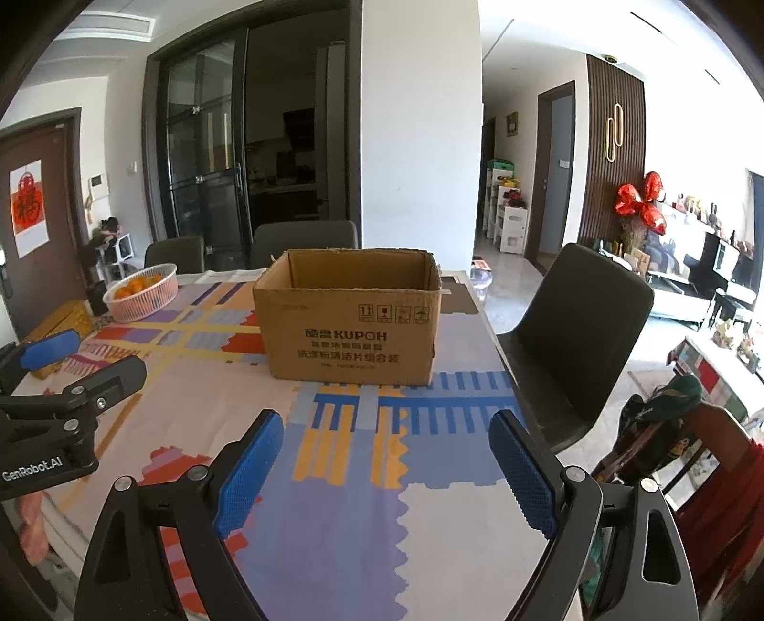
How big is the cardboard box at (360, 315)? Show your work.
Real span ~ 22.7 cm
Edge pixels: (256, 313), (438, 318)
Span in pixels = sqrt((438 - 256)**2 + (318 - 313)**2) = 182 px
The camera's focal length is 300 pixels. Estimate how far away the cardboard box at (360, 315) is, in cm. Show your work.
Distance from the camera = focal length * real span / span in pixels = 300 * 22.7 / 182 = 37.4 cm
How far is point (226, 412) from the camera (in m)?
0.35
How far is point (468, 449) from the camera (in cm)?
31.5
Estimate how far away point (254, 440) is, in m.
0.09
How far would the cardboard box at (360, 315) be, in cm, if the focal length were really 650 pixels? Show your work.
Distance from the camera = focal length * real span / span in pixels = 650 * 22.7 / 182 = 81.1 cm
